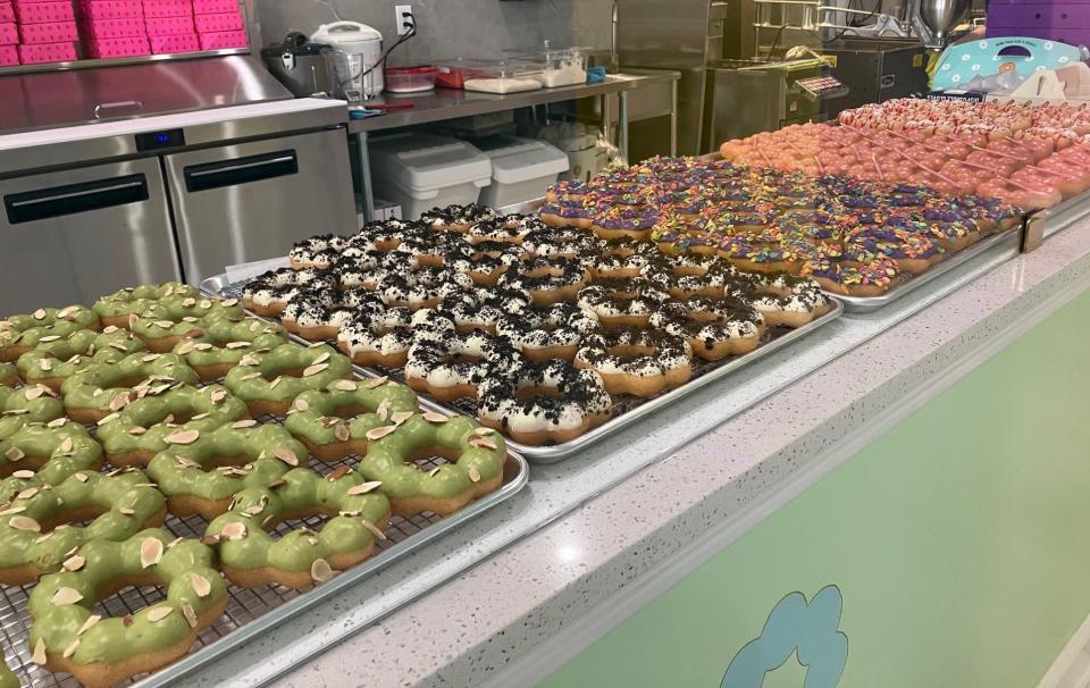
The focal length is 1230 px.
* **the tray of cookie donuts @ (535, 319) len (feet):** 2.4
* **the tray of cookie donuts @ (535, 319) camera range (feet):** 4.7
